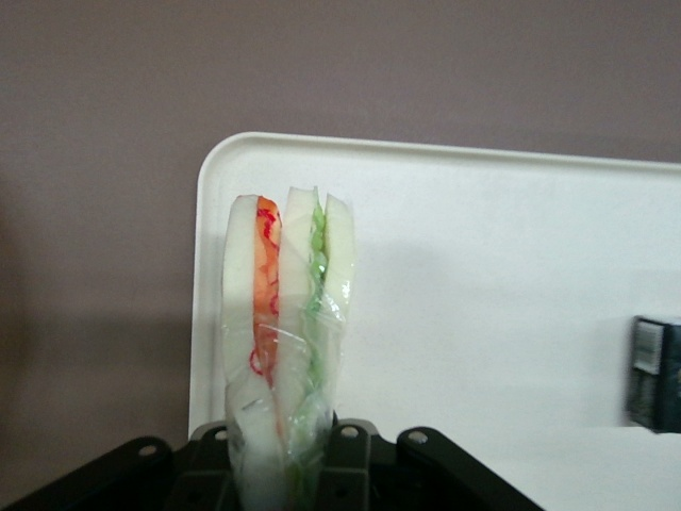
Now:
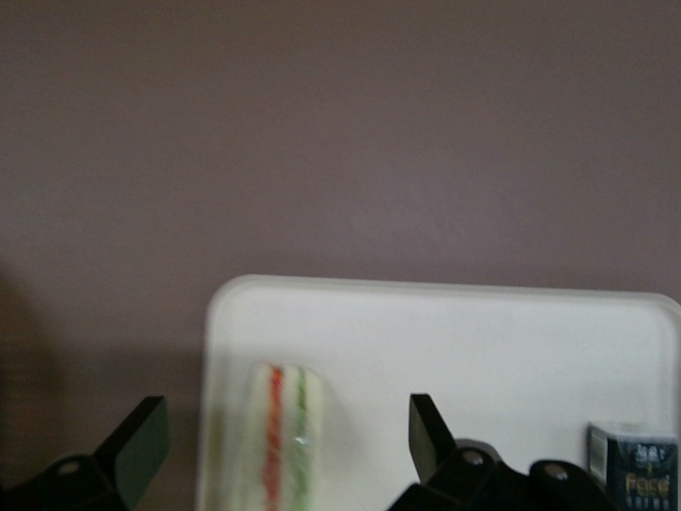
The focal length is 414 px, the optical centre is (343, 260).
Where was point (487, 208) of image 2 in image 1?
[529, 63]
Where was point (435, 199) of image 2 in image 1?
[467, 51]
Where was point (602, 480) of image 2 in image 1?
[653, 373]
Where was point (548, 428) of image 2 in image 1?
[588, 320]
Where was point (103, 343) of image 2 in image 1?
[71, 217]
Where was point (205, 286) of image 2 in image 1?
[192, 151]
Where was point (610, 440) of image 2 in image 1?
[663, 326]
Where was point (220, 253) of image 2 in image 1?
[209, 111]
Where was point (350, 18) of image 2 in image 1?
out of view
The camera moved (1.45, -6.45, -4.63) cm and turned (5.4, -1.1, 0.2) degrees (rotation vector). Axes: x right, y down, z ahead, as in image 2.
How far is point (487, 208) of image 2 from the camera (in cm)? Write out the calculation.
Match in image 1: (529, 63)
Lens distortion: small
With the camera's turn undone = (529, 63) rotated by (-5.4, 1.1, -0.2) degrees = (531, 107)
Parallax in y = 107 - 208 = -101 px
Pixels from centre = 107 - 260 = -153 px
Depth = (focal length * move down - pixels from centre * move ahead) / parallax = (414 * (-6.45) - (-153) * (-4.63)) / (-101) = (-2670.3 - 708.39) / (-101) = -3378.69 / (-101) = 33.5 cm
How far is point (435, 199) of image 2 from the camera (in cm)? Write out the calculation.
Match in image 1: (467, 51)
Lens distortion: small
With the camera's turn undone = (467, 51) rotated by (-5.4, 1.1, -0.2) degrees = (470, 96)
Parallax in y = 96 - 199 = -103 px
Pixels from centre = 96 - 260 = -164 px
Depth = (focal length * move down - pixels from centre * move ahead) / parallax = (414 * (-6.45) - (-164) * (-4.63)) / (-103) = (-2670.3 - 759.32) / (-103) = -3429.62 / (-103) = 33.3 cm
